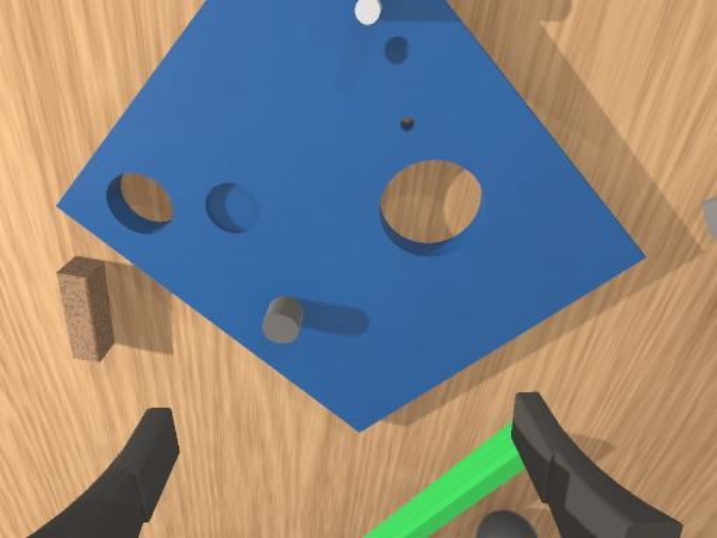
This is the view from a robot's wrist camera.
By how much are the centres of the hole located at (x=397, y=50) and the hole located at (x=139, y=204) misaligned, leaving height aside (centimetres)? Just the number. 13.3
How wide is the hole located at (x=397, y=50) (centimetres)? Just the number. 1.0
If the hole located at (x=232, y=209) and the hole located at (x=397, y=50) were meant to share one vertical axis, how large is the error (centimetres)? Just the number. 9.8
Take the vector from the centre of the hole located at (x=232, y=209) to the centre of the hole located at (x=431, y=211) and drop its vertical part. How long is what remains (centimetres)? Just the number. 9.0
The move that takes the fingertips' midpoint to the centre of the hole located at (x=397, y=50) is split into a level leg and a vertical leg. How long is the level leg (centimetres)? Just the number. 8.9
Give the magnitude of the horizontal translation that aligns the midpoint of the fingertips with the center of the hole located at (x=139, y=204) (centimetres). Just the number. 10.6
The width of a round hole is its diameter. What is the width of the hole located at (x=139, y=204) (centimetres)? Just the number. 3.1
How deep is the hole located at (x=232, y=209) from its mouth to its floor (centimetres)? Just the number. 0.4
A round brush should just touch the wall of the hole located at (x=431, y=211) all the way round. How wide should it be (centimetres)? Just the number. 4.7
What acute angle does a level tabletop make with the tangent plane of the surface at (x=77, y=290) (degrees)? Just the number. 0
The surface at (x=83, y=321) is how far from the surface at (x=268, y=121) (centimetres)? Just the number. 15.1
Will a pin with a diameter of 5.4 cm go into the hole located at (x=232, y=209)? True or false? False
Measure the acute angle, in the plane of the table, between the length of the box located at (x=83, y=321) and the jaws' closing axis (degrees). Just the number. 79
